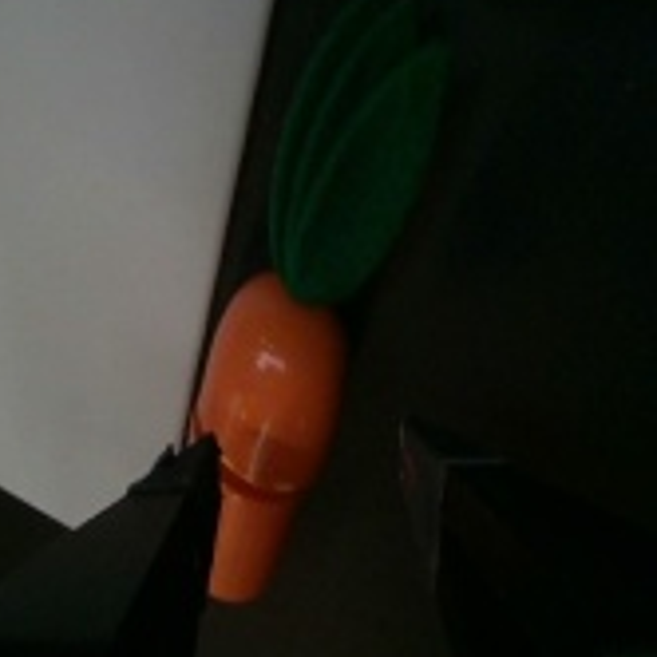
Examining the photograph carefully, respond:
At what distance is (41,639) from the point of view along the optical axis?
71 mm

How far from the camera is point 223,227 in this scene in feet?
0.532

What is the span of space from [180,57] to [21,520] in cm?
15.4

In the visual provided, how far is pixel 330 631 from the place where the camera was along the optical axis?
0.673 feet

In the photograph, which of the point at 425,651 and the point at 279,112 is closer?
the point at 279,112

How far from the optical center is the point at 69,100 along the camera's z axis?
0.161 meters

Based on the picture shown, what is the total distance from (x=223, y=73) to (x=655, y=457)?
0.125 m

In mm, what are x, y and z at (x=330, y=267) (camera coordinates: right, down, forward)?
(0, -10, 142)

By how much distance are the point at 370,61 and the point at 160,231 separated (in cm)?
6.8

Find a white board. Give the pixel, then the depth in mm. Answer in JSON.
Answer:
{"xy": [9, 156], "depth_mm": 172}

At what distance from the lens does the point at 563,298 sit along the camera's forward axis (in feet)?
0.485

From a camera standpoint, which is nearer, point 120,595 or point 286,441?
point 120,595

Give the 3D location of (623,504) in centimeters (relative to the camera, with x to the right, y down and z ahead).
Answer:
(7.5, 3.4, 16.2)

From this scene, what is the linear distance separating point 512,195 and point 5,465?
0.613 feet

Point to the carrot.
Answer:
[275,441]

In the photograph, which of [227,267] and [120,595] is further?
[227,267]

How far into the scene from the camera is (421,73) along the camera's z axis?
131mm

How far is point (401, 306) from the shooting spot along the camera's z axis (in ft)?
0.519

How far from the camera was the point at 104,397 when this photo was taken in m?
0.195
